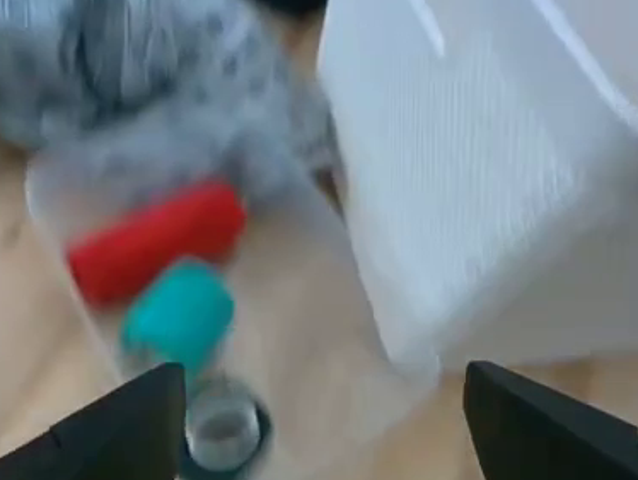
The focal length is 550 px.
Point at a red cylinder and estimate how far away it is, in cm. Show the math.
Location: (156, 243)
Edges: (75, 284), (242, 206)
Apparent span = √((242 − 75)² + (284 − 206)²) = 184 px
Actual span ≈ 11.1 cm
Distance = focal length × actual span / apparent span = 550 × 11.1 / 184 = 33.2 cm
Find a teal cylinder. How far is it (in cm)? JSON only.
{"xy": [179, 308], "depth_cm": 28.8}
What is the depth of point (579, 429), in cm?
7.5
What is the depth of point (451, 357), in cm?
30.4
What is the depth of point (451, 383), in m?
0.357
